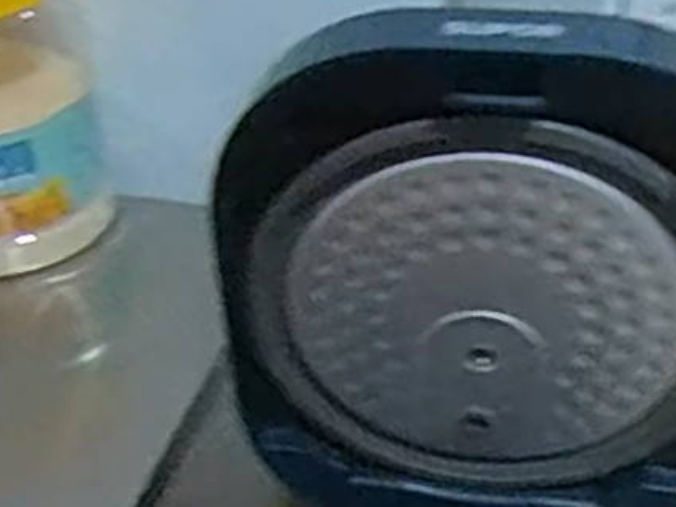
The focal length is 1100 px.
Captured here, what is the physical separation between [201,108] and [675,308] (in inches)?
14.14

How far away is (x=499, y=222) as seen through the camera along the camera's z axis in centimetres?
48.3

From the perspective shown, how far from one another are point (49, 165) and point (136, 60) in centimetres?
9.0

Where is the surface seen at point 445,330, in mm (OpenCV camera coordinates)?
(52, 37, 531)

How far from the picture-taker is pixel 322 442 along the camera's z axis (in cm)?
59.4

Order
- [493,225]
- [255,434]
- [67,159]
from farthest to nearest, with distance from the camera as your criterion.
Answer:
[67,159] → [255,434] → [493,225]

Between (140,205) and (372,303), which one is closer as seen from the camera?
(372,303)

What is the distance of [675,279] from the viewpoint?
486mm

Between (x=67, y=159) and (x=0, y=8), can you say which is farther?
(x=67, y=159)

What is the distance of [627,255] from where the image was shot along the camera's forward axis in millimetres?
483

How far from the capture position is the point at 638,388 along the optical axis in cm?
53.1

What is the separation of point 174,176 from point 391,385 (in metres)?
0.265

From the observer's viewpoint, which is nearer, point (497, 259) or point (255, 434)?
point (497, 259)

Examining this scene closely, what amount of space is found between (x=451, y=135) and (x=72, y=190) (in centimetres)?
31.0

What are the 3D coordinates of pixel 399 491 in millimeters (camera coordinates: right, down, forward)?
(34, 131, 601)

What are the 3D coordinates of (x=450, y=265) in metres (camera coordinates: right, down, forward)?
(0.052, 0.006, 0.507)

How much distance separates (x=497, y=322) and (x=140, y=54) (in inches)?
11.98

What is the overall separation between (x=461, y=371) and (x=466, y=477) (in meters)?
0.075

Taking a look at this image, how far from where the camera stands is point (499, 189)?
47.2 centimetres

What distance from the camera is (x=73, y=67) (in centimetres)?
68.8

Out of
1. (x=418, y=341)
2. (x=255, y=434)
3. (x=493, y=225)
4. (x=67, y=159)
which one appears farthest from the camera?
(x=67, y=159)

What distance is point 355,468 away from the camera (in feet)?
1.965

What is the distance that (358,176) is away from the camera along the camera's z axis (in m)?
0.484
